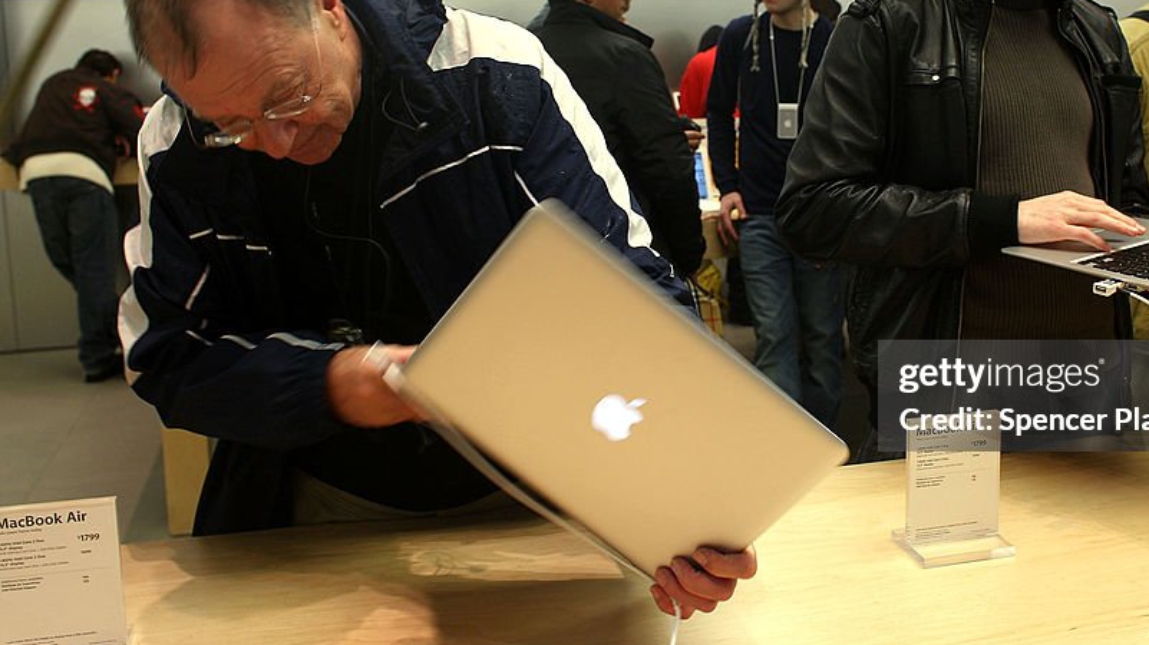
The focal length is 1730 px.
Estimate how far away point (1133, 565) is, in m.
1.82
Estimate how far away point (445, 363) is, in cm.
140.7
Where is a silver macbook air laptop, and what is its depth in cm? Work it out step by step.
Pixel: (613, 400)
Endpoints: (454, 303), (789, 505)
Span in the image = √((789 − 454)² + (505 − 303)²) = 391 px
Real span ≈ 32.3 cm
Depth = focal length × real span / span in the image = 1730 × 32.3 / 391 = 142.9 cm
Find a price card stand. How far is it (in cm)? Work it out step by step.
Pixel: (954, 498)
Endpoints: (951, 564), (954, 432)
Span in the image = √((954 − 951)² + (564 − 432)²) = 132 px
Real span ≈ 14.0 cm
Depth = focal length × real span / span in the image = 1730 × 14.0 / 132 = 183.5 cm
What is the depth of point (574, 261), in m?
1.34
